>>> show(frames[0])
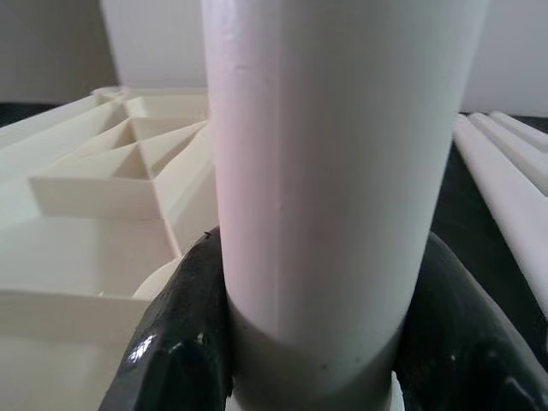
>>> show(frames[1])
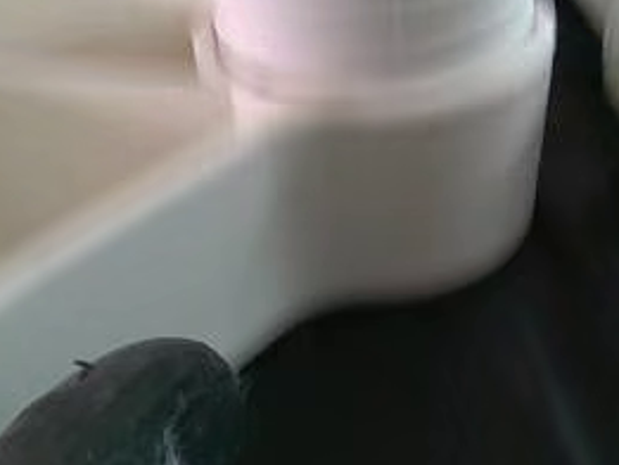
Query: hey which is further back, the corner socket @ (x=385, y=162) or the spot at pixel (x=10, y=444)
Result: corner socket @ (x=385, y=162)
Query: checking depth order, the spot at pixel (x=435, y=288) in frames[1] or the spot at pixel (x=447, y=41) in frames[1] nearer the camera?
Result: spot at pixel (x=447, y=41) in frames[1]
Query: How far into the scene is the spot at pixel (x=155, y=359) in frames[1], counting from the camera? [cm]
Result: 8.4
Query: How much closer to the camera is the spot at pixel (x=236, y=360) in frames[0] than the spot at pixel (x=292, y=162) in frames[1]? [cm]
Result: 6.2
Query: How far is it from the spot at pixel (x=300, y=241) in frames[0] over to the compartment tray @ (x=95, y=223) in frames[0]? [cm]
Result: 23.4
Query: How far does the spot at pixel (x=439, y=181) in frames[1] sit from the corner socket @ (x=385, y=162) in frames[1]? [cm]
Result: 0.9
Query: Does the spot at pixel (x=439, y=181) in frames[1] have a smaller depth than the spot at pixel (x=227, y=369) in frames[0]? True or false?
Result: false
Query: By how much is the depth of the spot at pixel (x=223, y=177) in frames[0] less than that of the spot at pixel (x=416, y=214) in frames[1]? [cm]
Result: 7.7
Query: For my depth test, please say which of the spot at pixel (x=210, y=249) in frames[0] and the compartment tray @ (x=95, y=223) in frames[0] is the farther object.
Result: compartment tray @ (x=95, y=223) in frames[0]
